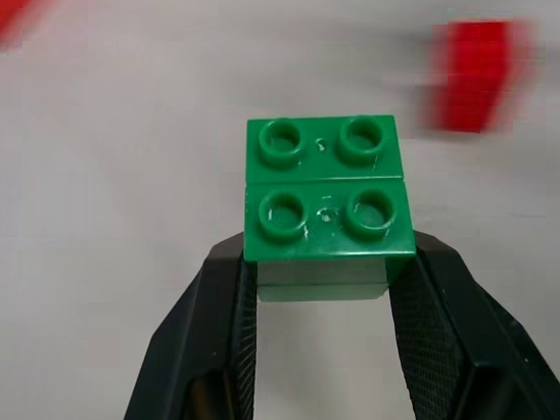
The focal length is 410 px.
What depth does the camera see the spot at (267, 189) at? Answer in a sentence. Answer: It's 3.2 inches away.
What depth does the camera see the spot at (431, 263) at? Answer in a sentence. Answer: It's 3.0 inches away.
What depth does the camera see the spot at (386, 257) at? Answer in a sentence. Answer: It's 3.0 inches away.
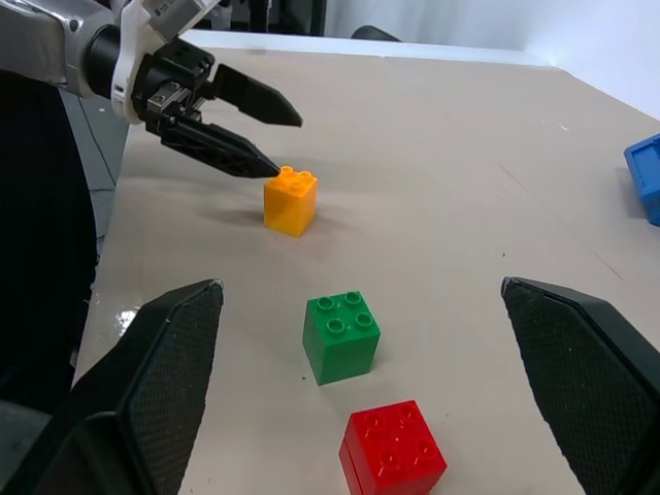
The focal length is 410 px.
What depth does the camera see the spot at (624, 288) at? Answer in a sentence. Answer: It's 11.7 inches away.
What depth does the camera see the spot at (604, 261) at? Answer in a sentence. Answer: It's 12.6 inches away.
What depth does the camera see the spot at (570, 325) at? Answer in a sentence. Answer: It's 3.0 inches away.
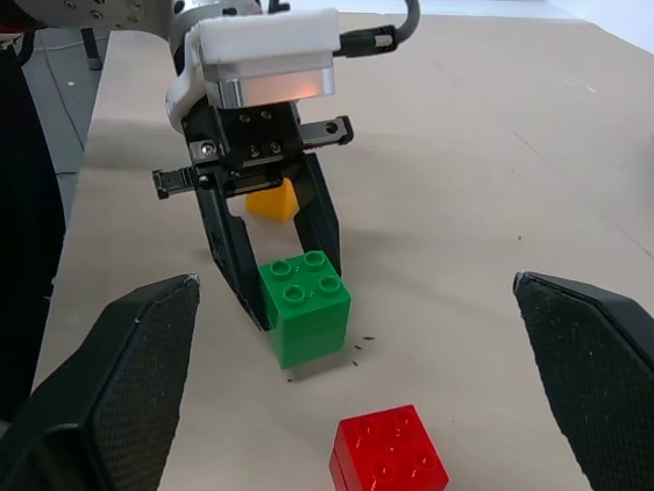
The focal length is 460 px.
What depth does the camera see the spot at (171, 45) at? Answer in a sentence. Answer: It's 8.8 inches away.
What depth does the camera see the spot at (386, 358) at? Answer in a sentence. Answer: It's 8.9 inches away.
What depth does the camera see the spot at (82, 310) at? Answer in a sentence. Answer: It's 9.1 inches away.
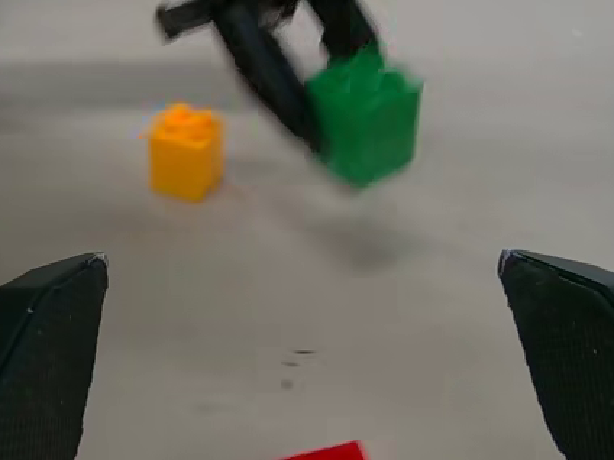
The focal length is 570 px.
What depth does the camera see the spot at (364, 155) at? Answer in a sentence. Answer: It's 9.9 inches away.
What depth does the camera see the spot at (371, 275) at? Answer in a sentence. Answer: It's 10.6 inches away.
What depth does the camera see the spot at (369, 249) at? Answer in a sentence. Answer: It's 11.1 inches away.
